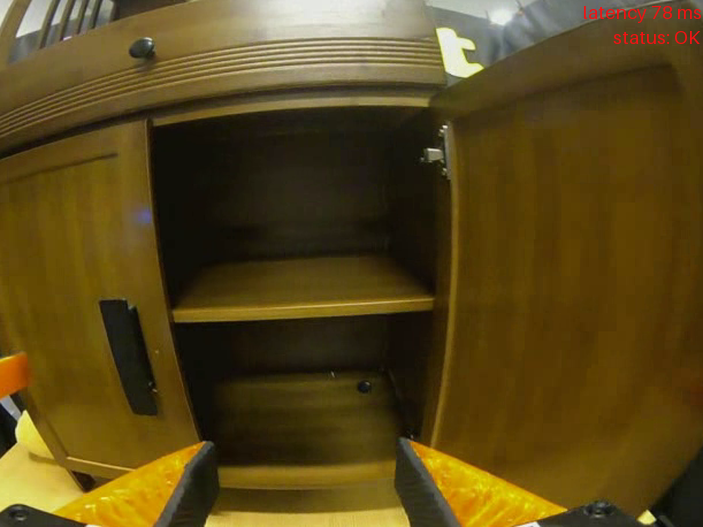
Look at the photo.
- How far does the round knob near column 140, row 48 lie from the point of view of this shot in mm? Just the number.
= 251
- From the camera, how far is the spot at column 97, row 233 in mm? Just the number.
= 293
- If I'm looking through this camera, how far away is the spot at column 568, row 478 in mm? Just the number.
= 146
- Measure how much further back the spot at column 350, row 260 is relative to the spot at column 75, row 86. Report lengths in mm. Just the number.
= 308
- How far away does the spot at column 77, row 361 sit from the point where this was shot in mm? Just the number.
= 317
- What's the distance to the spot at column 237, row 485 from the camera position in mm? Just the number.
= 411
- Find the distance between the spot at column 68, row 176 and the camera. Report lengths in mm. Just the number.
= 277
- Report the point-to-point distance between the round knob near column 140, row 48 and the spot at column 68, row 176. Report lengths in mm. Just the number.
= 162
